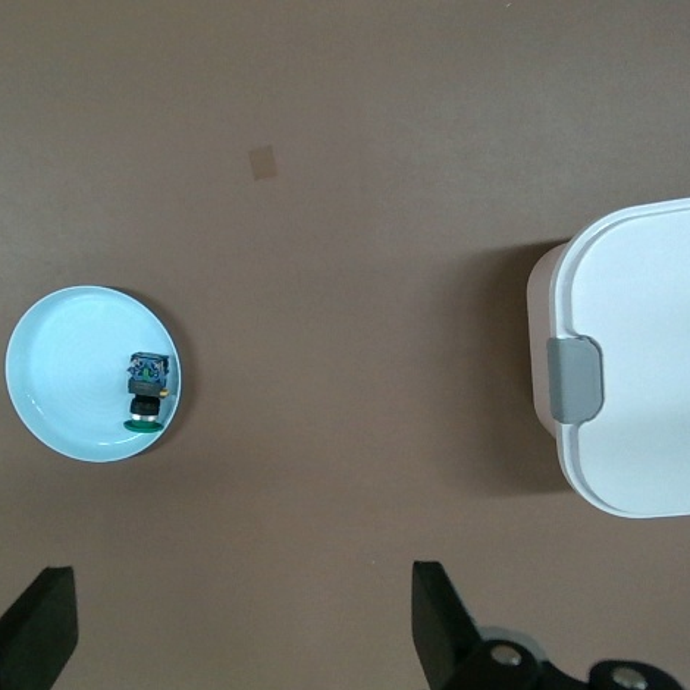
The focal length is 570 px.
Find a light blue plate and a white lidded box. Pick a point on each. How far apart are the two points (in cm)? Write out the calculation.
Light blue plate: pixel (60, 367), depth ≈ 60.1 cm
White lidded box: pixel (661, 323), depth ≈ 40.6 cm
Offset in the image plane ≈ 50.9 cm
Depth offset = 60.1 - 40.6 = 19.5 cm
Distance = √(offset in the image plane² + depth offset²) = √(50.9² + 19.5²) = 54.5 cm
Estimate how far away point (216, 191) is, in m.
0.561
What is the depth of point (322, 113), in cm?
54.2
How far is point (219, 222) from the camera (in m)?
0.566
